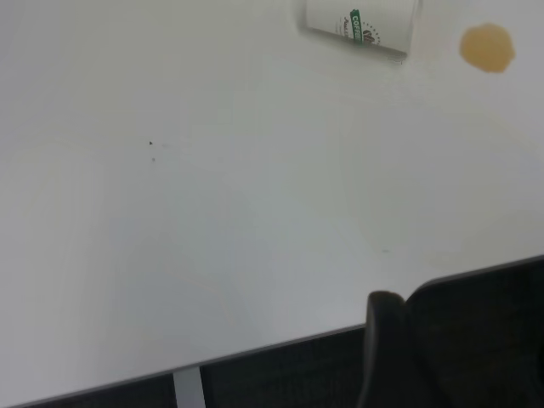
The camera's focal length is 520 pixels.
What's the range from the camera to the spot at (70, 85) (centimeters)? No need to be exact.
Around 59 cm.
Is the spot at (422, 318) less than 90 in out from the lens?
yes
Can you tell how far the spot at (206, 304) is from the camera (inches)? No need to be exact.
I'd estimate 19 in.
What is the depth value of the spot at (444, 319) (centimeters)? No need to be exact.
Depth: 133 cm.
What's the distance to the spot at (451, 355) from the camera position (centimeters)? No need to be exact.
The spot at (451, 355) sits about 129 cm away.
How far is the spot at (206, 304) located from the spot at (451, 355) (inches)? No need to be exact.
I get 39 in.
